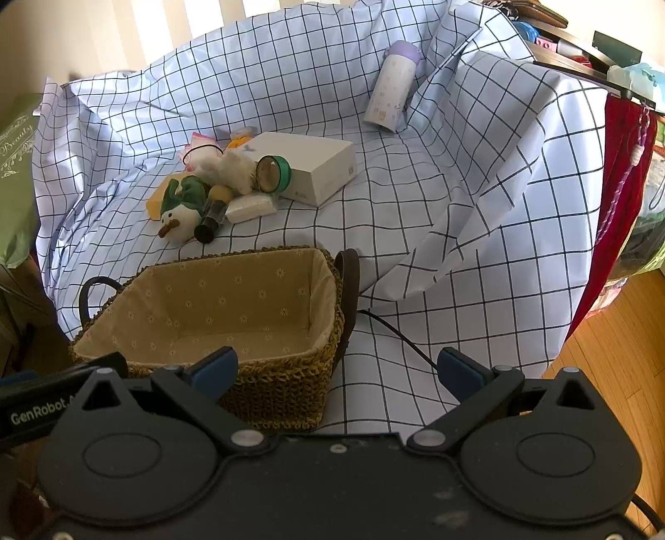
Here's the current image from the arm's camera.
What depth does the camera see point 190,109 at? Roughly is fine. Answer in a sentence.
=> The camera is separated from point 190,109 by 0.55m.
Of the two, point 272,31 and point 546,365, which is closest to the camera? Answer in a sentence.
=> Comparing how far point 272,31 and point 546,365 are from the camera, the nearer is point 546,365.
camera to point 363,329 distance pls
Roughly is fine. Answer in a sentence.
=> The distance from the camera to point 363,329 is 0.32m.
